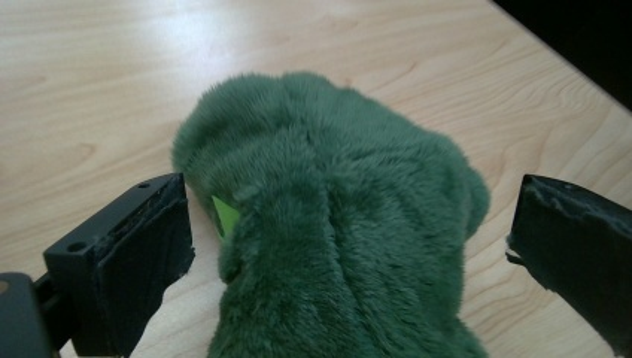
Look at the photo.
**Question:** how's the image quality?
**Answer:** a bit soft, glare at upper left

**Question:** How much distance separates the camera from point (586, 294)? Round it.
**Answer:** 7 cm.

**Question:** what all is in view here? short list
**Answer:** green plush, wood-look table, black gripper fingers

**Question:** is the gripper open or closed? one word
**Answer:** open

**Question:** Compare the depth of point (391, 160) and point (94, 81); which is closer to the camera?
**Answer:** Point (391, 160).

